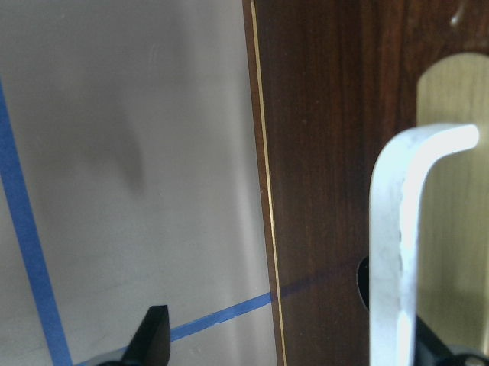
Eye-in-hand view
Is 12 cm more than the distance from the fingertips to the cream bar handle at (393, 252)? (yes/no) Yes
